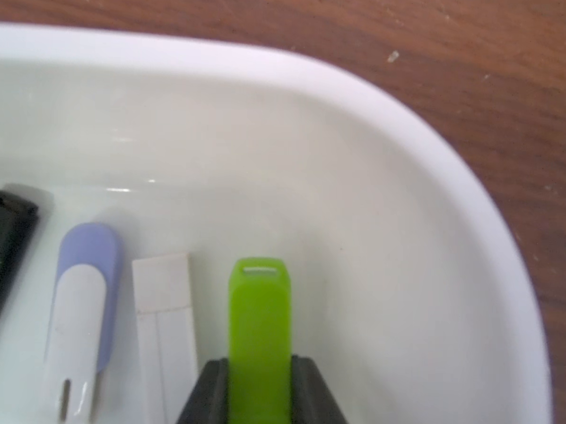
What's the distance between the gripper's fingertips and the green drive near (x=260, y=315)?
2.5 centimetres
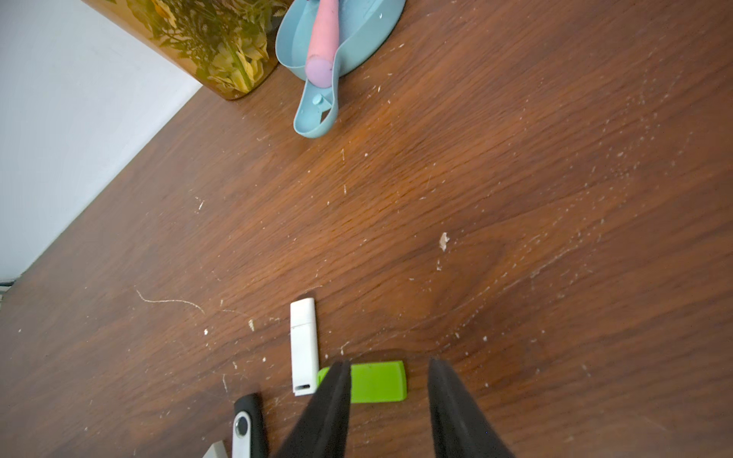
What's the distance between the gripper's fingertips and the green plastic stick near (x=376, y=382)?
6.0 centimetres
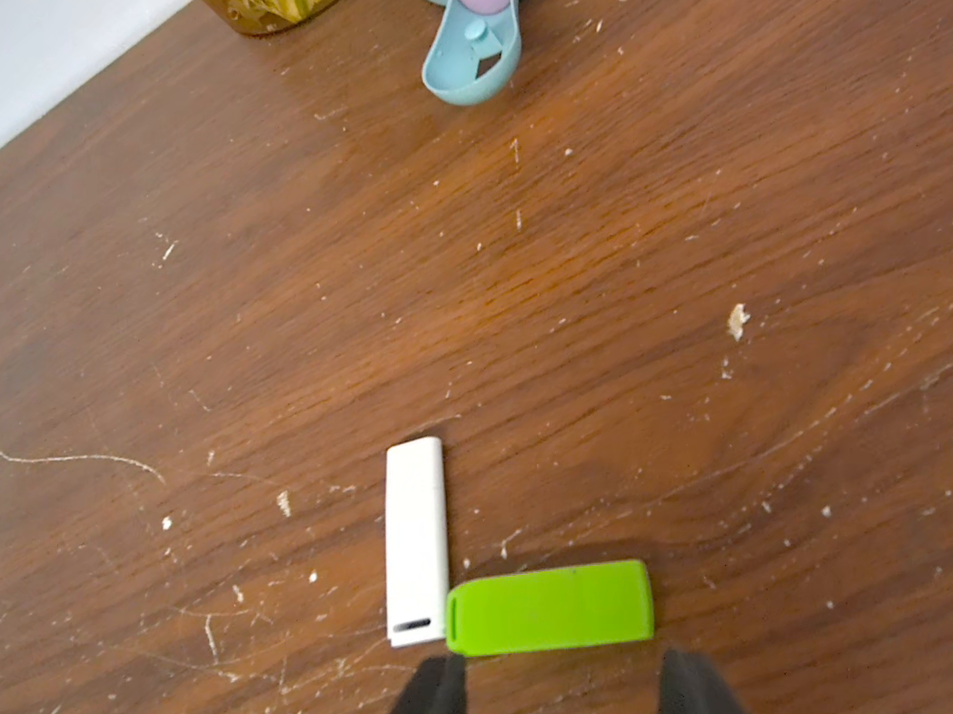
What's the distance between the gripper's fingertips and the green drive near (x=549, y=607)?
7.3 centimetres
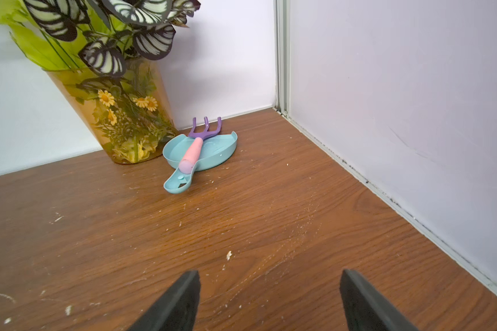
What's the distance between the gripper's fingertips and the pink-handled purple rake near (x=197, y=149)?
32.2 centimetres
